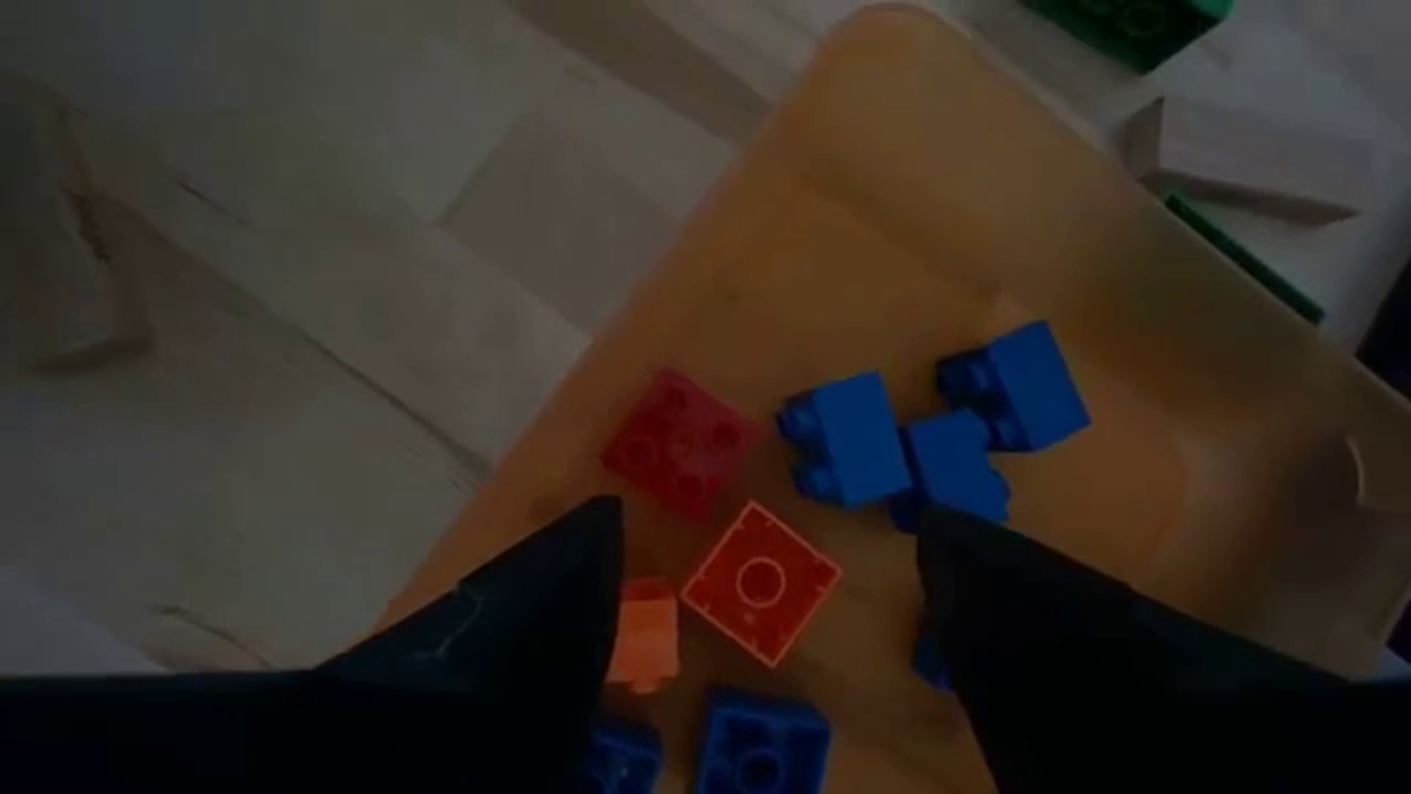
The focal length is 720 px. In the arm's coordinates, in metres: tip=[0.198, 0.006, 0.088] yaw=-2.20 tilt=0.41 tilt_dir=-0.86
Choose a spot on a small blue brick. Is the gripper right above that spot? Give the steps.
Small blue brick: at (1006, 378)
Where the gripper would land: (720, 481)
Error right in the picture ≈ 0.076 m
Error up in the picture ≈ 0.028 m
Picture right, in the arm's axes = (cos(yaw), sin(yaw)) = (cos(-2.20), sin(-2.20)) = (-0.589, -0.808)
Picture up, in the arm's axes = (-sin(yaw), cos(yaw)) = (0.808, -0.589)
Move = error right × picture right + error up × picture up = 0.076 × (-0.589, -0.808) + 0.028 × (0.808, -0.589) = (-0.022, -0.078) m
Goal = tip + move = (0.198, 0.006) + (-0.022, -0.078) = (0.176, -0.072) m
Distance to move = √((-0.022)² + (-0.078)²) = 0.081 m
Lined up (within 0.02 m)? 0.081 ≥ 0.02, so no
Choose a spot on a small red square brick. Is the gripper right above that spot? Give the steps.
Small red square brick: at (761, 583)
Where the gripper would land: (720, 481)
Error right in the picture ≈ 0.011 m
Error up in the picture ≈ -0.027 m
Picture right, in the arm's axes = (cos(yaw), sin(yaw)) = (cos(-2.20), sin(-2.20)) = (-0.589, -0.808)
Picture up, in the arm's axes = (-sin(yaw), cos(yaw)) = (0.808, -0.589)
Move = error right × picture right + error up × picture up = 0.011 × (-0.589, -0.808) + (-0.027) × (0.808, -0.589) = (-0.028, 0.007) m
Goal = tip + move = (0.198, 0.006) + (-0.028, 0.007) = (0.170, 0.013) m
Distance to move = √((-0.028)² + 0.007²) = 0.029 m
Lined up (within 0.02 m)? 0.029 ≥ 0.02, so no
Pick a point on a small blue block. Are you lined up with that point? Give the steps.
Small blue block: at (834, 420)
Where the gripper would land: (720, 481)
Error right in the picture ≈ 0.028 m
Error up in the picture ≈ 0.017 m
Picture right, in the arm's axes = (cos(yaw), sin(yaw)) = (cos(-2.20), sin(-2.20)) = (-0.589, -0.808)
Picture up, in the arm's axes = (-sin(yaw), cos(yaw)) = (0.808, -0.589)
Move = error right × picture right + error up × picture up = 0.028 × (-0.589, -0.808) + 0.017 × (0.808, -0.589) = (-0.003, -0.033) m
Goal = tip + move = (0.198, 0.006) + (-0.003, -0.033) = (0.195, -0.027) m
Distance to move = √((-0.003)² + (-0.033)²) = 0.033 m
Lined up (within 0.02 m)? 0.033 ≥ 0.02, so no
